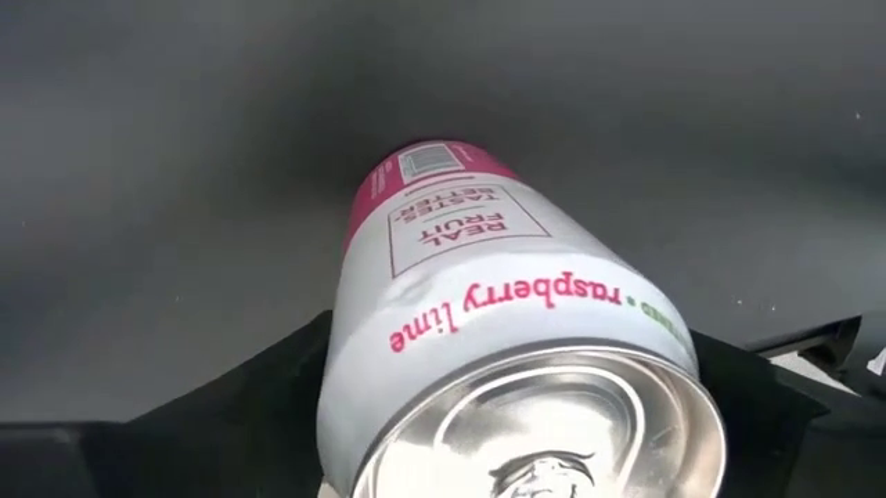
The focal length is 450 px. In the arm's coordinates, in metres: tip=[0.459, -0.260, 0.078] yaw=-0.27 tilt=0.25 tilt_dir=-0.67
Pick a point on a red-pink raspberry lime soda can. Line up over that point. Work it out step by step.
Red-pink raspberry lime soda can: at (512, 386)
Where the gripper would land: (488, 331)
Error right in the image ≈ -0.010 m, ignoring height (the point only appears right of the landing spot because of the viewpoint)
Error up in the image ≈ 0.021 m, ignoring height (the point only appears below the landing spot because of the viewpoint)
Image right, in the arm's axes = (cos(yaw), sin(yaw)) = (cos(-0.27), sin(-0.27)) = (0.964, -0.267)
Image up, in the arm's axes = (-sin(yaw), cos(yaw)) = (0.267, 0.964)
Move = error right * image right + error up * image up = -0.010 * (0.964, -0.267) + 0.021 * (0.267, 0.964) = (-0.004, 0.023) m
Target = tip + move = (0.459, -0.260) + (-0.004, 0.023) = (0.455, -0.237) m
Distance to move = sqrt((-0.004)^2 + 0.023^2) = 0.023 m
Lined up before moving (within 0.02 m)? 0.023 >= 0.02, so no
